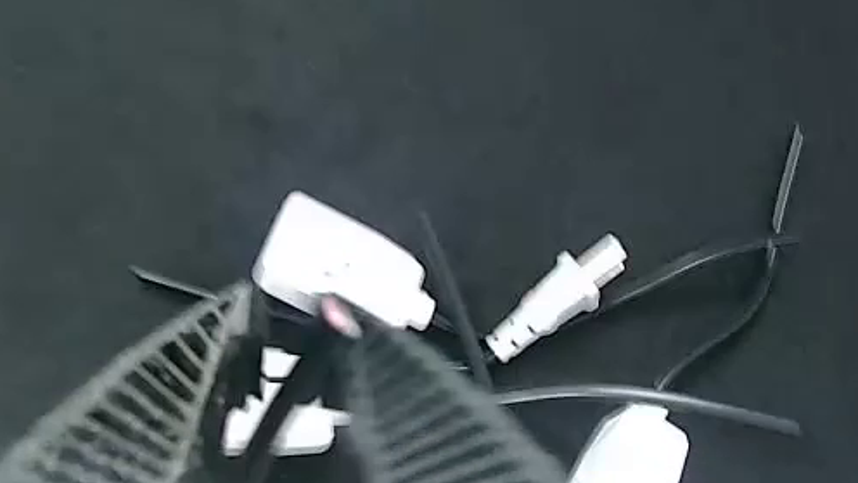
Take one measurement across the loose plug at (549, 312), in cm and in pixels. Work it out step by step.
Actual span ≈ 5.6 cm
Endpoints: (504, 362), (616, 239)
Span in pixels = sqrt((616 - 504)^2 + (362 - 239)^2) = 166 px
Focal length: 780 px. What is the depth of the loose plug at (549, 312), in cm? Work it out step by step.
Distance = focal length * actual span / span in pixels = 780 * 5.6 / 166 = 26.3 cm
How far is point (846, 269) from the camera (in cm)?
26.7
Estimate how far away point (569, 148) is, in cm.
28.8
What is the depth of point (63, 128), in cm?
29.5
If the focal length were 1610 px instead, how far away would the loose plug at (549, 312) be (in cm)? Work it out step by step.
Distance = focal length * actual span / span in pixels = 1610 * 5.6 / 166 = 54.3 cm
